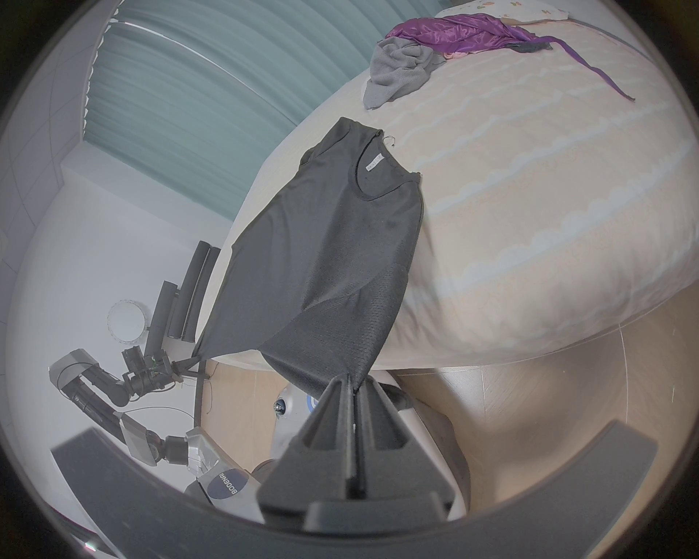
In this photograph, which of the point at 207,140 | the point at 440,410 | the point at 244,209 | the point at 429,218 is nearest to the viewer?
the point at 429,218

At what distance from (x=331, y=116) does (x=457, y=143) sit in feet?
2.093

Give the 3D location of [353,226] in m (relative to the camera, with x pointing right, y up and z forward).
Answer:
(0.005, 0.063, 0.222)

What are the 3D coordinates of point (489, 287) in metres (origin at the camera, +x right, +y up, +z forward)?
(0.101, -0.006, 0.117)

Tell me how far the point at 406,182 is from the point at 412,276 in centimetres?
11.1

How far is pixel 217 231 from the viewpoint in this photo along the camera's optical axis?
2.240m

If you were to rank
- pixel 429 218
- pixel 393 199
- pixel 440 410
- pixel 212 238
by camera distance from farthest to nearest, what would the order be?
pixel 212 238 → pixel 440 410 → pixel 393 199 → pixel 429 218

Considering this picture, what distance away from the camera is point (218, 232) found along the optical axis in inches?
88.81

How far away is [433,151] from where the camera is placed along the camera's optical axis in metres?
0.193

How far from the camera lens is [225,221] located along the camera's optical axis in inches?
91.77

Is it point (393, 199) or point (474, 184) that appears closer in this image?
point (474, 184)

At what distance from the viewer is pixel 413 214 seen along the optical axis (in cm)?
17.0

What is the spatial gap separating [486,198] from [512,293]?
0.276 ft

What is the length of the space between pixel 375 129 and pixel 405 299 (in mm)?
334

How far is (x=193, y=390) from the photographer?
1.626m

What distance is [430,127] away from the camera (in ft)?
0.689

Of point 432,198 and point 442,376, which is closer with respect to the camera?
point 432,198

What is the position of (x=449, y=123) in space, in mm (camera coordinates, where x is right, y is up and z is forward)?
(135, 211, 190)

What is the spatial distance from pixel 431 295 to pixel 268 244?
0.360 meters

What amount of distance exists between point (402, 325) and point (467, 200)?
0.127m

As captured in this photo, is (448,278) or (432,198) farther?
(432,198)

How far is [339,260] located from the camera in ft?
0.705

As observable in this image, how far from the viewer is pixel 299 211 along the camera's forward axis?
34.5cm
